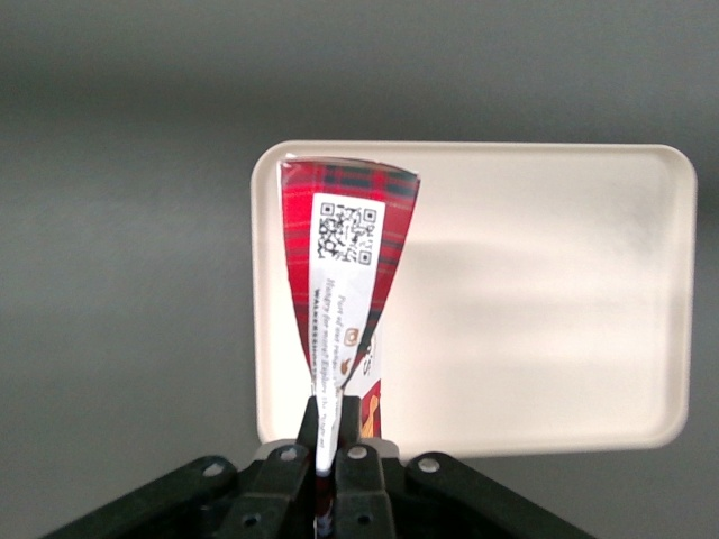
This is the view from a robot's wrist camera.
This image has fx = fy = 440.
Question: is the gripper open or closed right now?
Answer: it's closed around a red plaid package.

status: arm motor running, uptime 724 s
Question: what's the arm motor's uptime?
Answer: the arm motor's uptime is 724 s.

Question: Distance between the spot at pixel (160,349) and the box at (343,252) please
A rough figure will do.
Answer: 31 centimetres.

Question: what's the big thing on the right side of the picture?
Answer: it's an empty cream-colored tray with rounded corners.

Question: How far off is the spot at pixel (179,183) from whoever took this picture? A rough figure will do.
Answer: 36 centimetres.

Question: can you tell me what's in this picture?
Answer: a black gripper is holding a red plaid package with a qr code on a white label, over a cream tray on a grey surface.

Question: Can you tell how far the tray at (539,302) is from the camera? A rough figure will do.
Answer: 38 centimetres.

